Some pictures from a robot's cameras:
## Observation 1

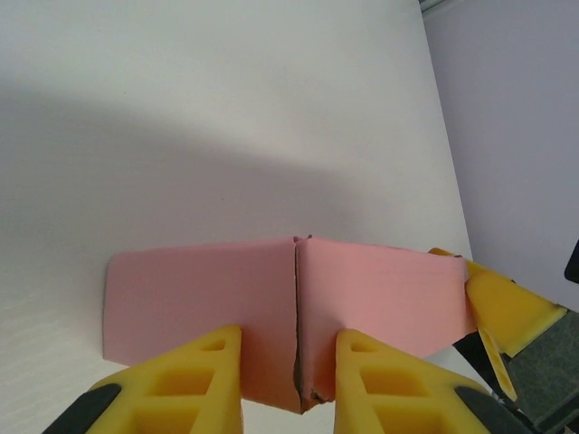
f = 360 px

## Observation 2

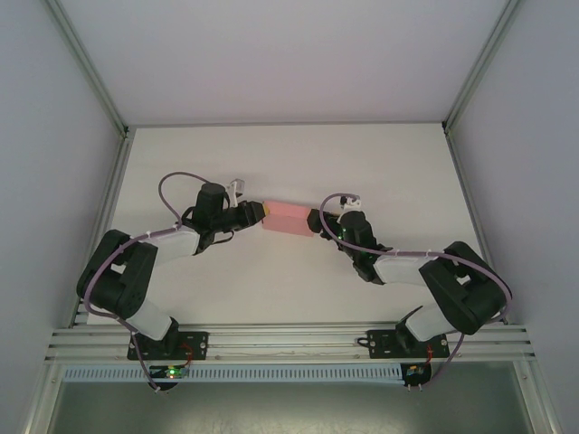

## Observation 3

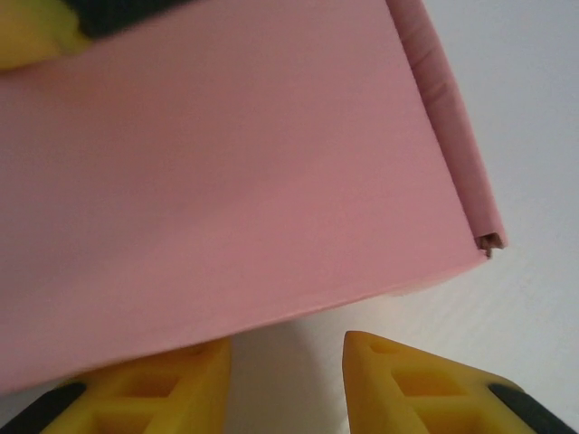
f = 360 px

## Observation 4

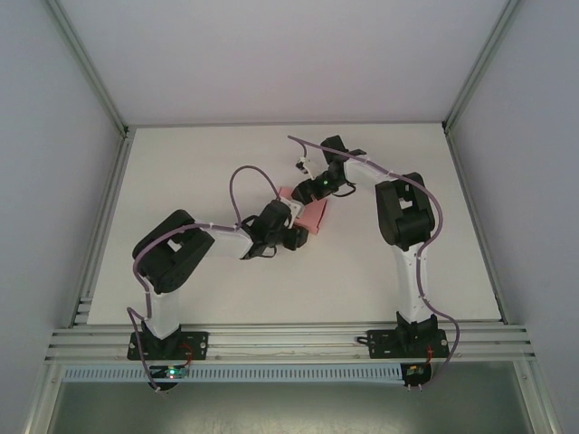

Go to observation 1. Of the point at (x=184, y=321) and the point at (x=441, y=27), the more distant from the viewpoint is the point at (x=441, y=27).
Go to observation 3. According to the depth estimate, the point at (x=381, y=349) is 8.0cm from the camera.
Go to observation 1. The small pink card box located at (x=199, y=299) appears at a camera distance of 10.4cm.
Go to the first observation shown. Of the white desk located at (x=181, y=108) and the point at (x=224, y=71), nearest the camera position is the white desk located at (x=181, y=108).
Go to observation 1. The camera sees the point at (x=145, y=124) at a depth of 17.7cm.
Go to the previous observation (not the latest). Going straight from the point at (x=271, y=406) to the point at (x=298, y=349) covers 1.7cm.
